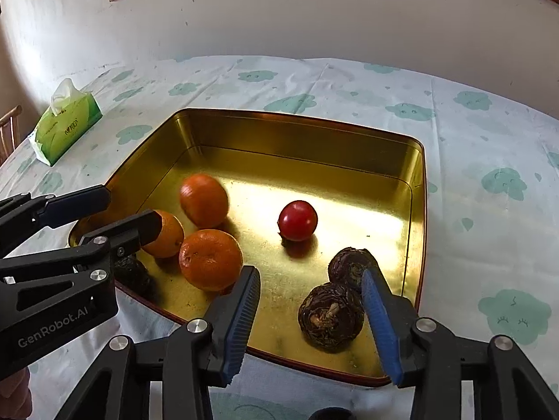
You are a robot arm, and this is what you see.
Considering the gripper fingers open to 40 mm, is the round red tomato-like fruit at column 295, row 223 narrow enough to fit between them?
Yep
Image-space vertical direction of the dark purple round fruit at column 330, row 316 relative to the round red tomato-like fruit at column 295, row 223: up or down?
Down
